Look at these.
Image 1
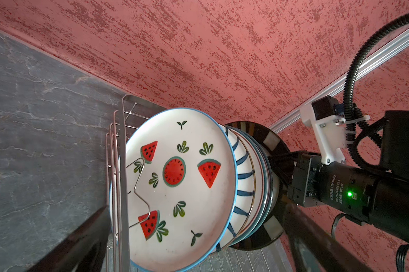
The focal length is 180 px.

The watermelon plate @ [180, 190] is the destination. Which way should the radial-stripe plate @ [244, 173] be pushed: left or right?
left

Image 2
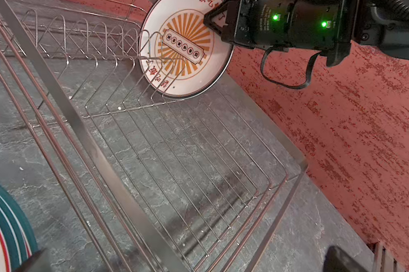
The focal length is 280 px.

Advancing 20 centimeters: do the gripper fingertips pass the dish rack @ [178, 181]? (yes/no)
no

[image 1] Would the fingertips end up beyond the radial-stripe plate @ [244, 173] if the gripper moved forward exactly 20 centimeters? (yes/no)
yes

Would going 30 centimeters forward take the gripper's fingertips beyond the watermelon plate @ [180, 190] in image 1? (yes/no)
yes

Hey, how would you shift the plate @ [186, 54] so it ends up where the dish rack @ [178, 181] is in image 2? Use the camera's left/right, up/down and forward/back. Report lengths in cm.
1.1 centimeters to the left, 17.8 centimeters down and 8.2 centimeters back

